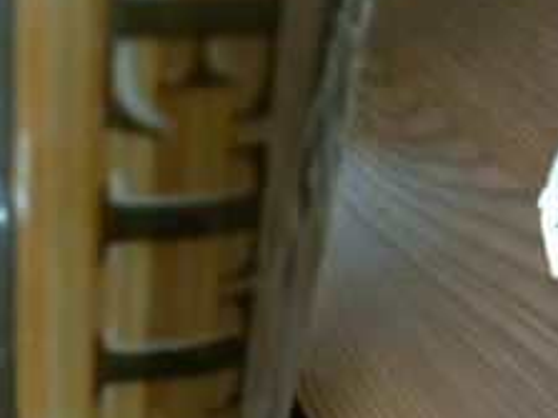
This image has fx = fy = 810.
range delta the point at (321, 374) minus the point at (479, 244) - 9.2 centimeters
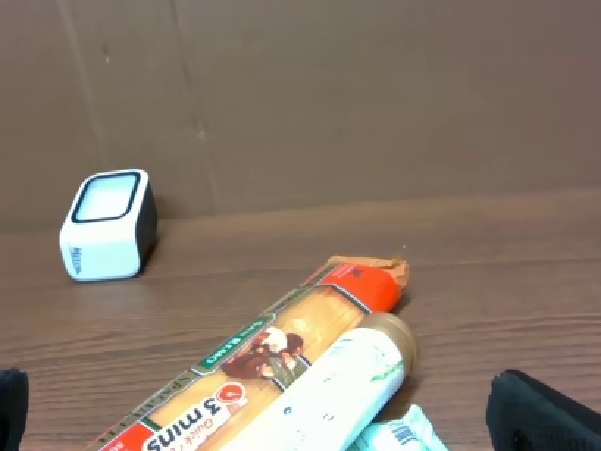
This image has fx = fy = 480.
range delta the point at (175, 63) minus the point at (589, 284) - 15.7 centimeters
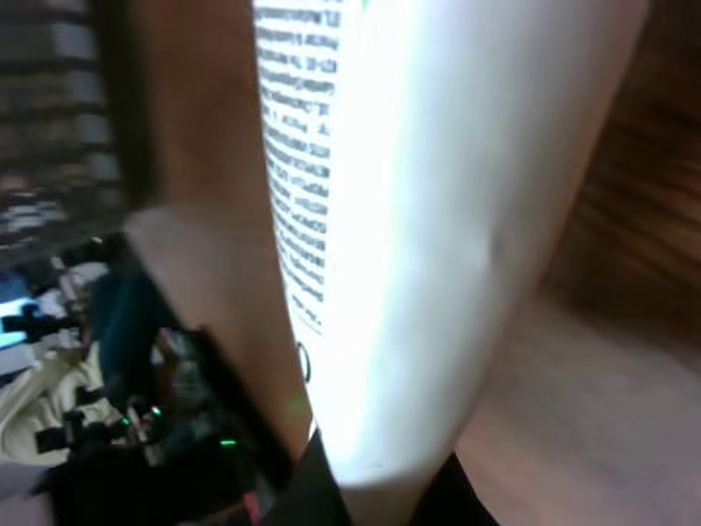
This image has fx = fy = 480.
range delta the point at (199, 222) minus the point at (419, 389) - 34.3 centimeters
